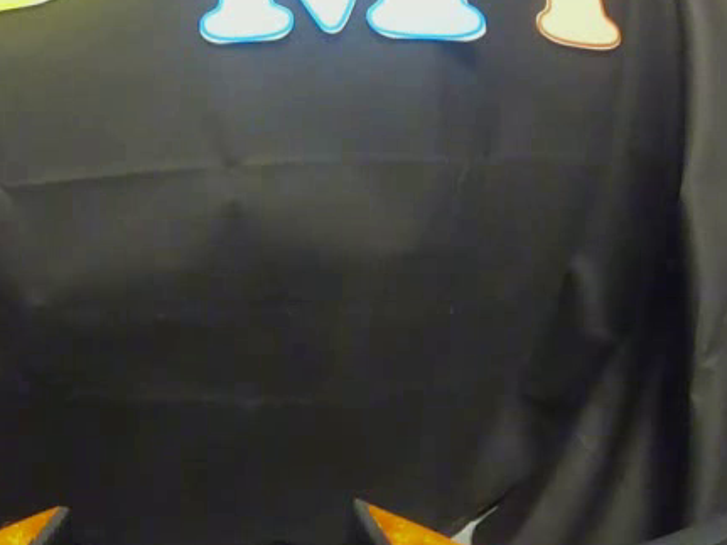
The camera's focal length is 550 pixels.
the depth at the surface at (542, 247) (cm)?
82.4 cm.
Checking: how far is the surface at (221, 388) from my camera right now (cm)?
78.0 cm.
What's the distance from my viewpoint to the surface at (21, 275) (cm)?
65.0 cm.
Let me know the depth of the surface at (667, 351). Use cm.
76.3 cm.
Camera-to-surface at (206, 427) range (cm)?
80.2 cm.
What's the difference between how far the surface at (574, 348) is and how far the surface at (640, 97) is from the camera (cm)?
18.4 cm.
Please determine how far apart the surface at (206, 427) and the surface at (667, 351) are. Use cm.
73.9 cm.
Estimate the distance that separates the surface at (21, 275) and the surface at (574, 348). Use cm.
90.5 cm.
